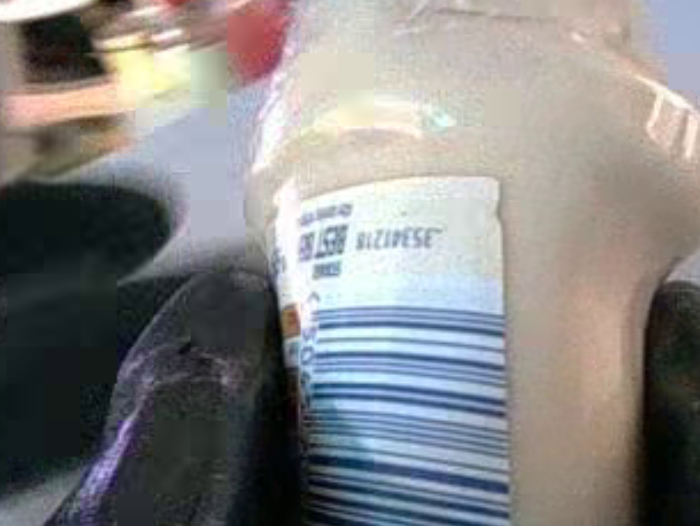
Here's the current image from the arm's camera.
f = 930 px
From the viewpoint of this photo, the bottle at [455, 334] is 3 inches away.
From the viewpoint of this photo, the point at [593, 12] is 3 inches away.
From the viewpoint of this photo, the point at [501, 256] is 3 inches away.
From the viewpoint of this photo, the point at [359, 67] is 3 inches away.
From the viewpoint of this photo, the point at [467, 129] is 3 inches away.
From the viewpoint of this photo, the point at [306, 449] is 3 inches away.
